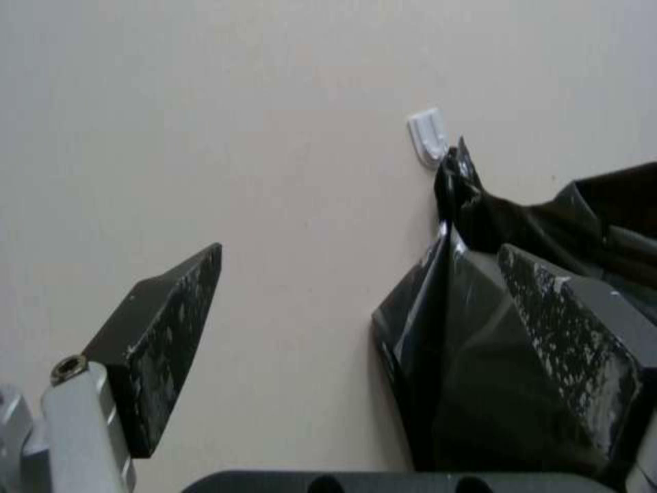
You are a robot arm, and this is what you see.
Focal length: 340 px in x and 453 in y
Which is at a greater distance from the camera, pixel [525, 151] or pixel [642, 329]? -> Pixel [525, 151]
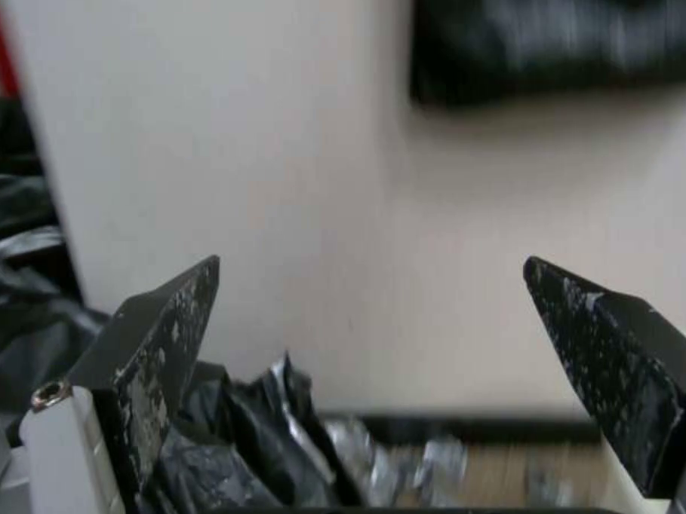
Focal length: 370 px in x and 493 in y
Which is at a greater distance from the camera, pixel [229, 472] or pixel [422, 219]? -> Pixel [422, 219]
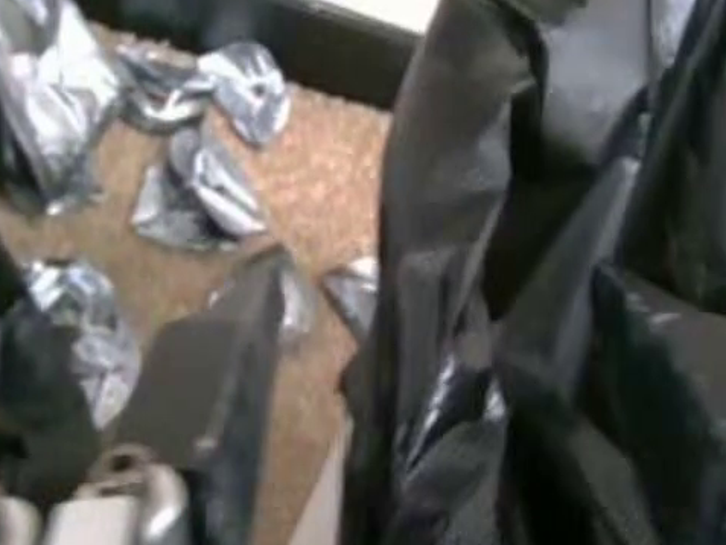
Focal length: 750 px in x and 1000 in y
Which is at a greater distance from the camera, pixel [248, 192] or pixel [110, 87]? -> Pixel [248, 192]
